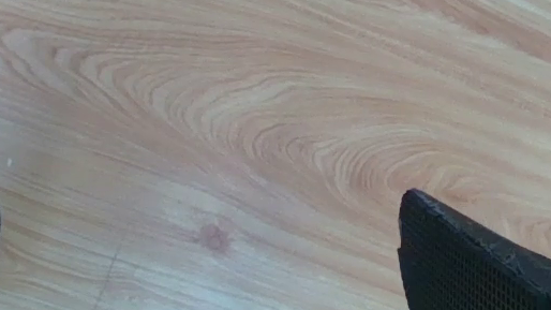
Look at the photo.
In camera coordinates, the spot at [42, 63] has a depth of 0.283 m.
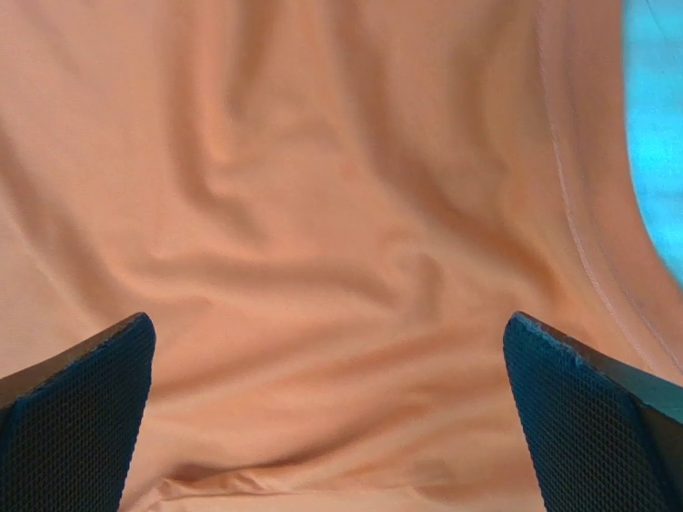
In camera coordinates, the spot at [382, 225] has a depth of 0.255 m.
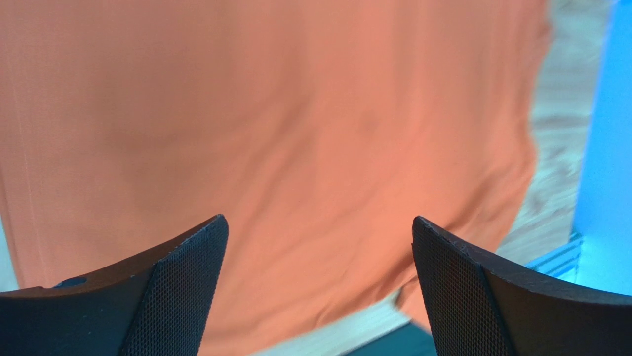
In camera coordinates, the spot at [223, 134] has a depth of 0.250 m.
